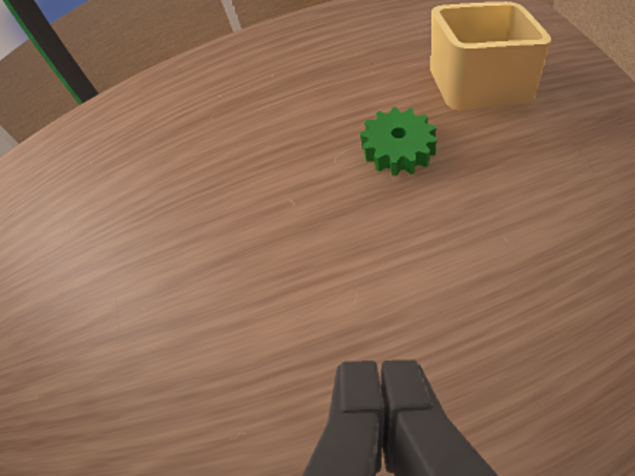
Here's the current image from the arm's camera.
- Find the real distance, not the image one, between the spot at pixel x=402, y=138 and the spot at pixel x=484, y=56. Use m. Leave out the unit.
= 0.075
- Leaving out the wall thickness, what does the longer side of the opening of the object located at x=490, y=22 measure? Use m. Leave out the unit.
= 0.060
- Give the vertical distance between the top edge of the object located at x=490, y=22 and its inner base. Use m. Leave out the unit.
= 0.048
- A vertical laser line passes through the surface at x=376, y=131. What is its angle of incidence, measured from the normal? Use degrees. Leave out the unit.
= 2
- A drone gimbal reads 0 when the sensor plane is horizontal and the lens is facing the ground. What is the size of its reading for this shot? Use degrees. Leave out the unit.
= 31
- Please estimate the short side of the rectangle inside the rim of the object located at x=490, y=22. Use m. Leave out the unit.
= 0.046
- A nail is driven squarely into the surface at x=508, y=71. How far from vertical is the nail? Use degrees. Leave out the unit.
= 90
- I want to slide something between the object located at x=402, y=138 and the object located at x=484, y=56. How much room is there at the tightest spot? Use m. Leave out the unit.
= 0.028
